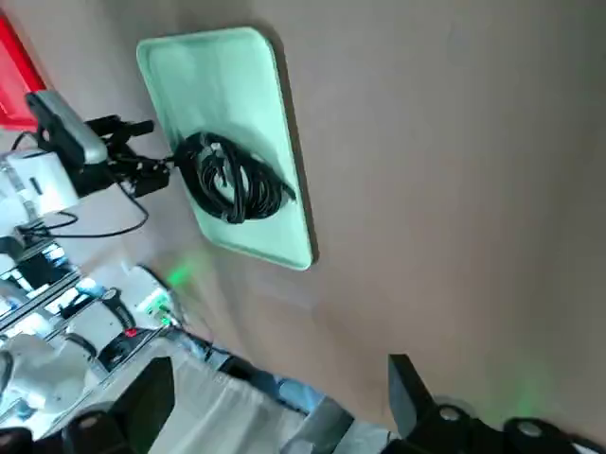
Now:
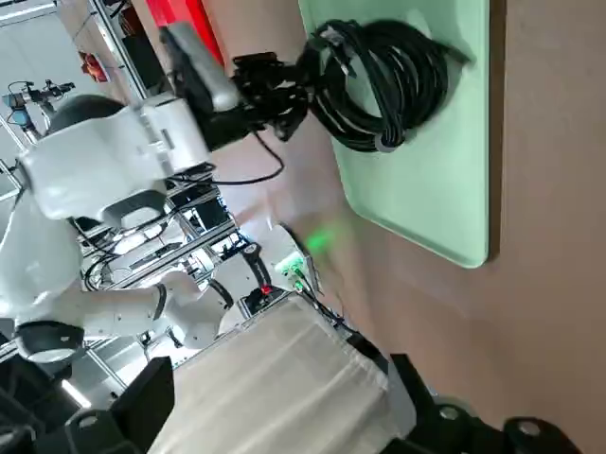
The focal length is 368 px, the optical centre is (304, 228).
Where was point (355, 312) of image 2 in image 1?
[224, 334]
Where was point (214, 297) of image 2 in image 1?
[75, 350]
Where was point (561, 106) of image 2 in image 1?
[333, 159]
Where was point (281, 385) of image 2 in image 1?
hidden
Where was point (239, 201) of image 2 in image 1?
[84, 250]
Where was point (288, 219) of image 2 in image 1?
[146, 260]
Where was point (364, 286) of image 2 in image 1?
[228, 306]
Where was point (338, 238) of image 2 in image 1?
[199, 268]
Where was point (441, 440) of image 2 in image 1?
on the gripper
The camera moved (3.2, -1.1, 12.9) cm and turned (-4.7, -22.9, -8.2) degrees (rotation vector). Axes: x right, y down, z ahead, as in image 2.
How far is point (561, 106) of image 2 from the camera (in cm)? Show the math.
Same point in image 1: (333, 159)
Lens distortion: small
Without the rotation = (333, 159) rotated by (4.7, 22.9, 8.2) degrees = (511, 133)
Parallax in x = 511 - 561 = -50 px
Pixels from centre = 511 - 304 = 207 px
Depth = (focal length * move right - pixels from centre * move ahead) / parallax = (368 * 3.2 - 207 * 12.9) / (-50) = (1177.6 - 2670.3) / (-50) = -1492.7 / (-50) = 29.9 cm
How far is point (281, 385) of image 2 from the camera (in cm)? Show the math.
Same point in image 1: hidden, so can't triangulate
Depth ≈ 160.7 cm
